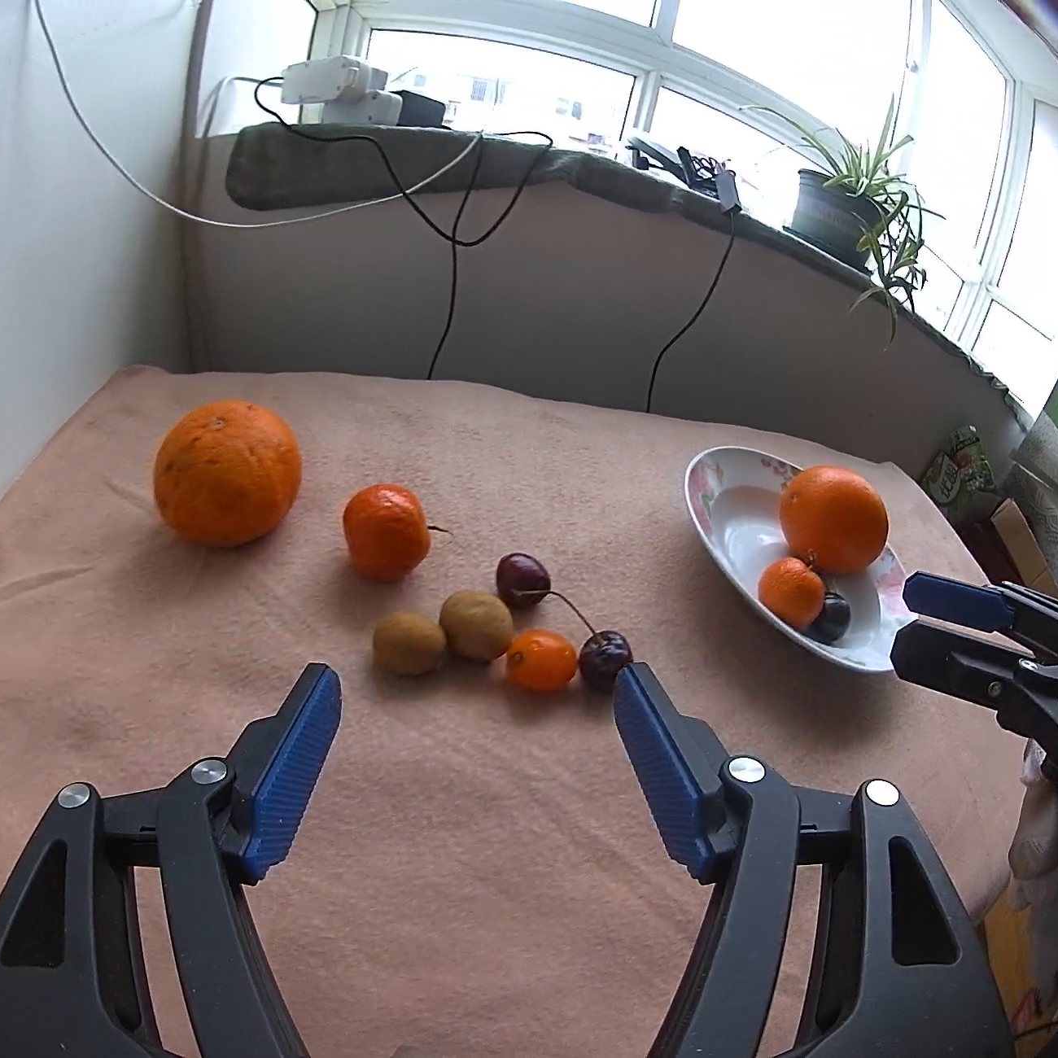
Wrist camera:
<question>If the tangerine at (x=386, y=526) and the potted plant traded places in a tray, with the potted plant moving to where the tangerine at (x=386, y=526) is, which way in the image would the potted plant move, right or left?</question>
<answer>Left</answer>
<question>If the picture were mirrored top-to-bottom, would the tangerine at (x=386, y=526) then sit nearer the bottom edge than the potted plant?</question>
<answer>No</answer>
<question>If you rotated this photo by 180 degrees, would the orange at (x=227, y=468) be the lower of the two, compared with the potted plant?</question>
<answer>No</answer>
